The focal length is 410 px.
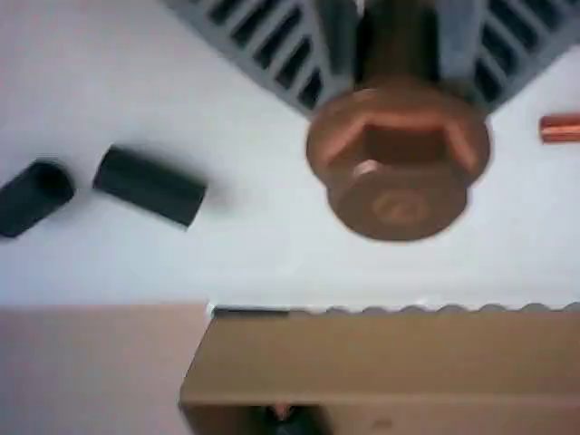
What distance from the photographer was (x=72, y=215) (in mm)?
232

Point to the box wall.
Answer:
(381,358)

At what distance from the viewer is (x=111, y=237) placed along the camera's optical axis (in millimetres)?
233

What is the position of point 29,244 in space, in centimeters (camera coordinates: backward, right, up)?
(-23.0, -13.9, -1.8)

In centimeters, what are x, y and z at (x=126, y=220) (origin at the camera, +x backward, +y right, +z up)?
(-23.2, -8.6, -0.5)

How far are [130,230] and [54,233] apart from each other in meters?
0.042

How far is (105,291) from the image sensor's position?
23.1 cm

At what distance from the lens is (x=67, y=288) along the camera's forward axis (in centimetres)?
22.7

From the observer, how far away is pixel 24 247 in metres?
0.229

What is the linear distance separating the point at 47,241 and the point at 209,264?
9.0 centimetres

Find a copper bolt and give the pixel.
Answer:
(396, 164)

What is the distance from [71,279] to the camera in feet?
0.751

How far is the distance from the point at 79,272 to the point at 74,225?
0.026 m

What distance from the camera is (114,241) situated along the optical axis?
0.763 ft

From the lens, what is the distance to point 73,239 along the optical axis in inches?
9.12
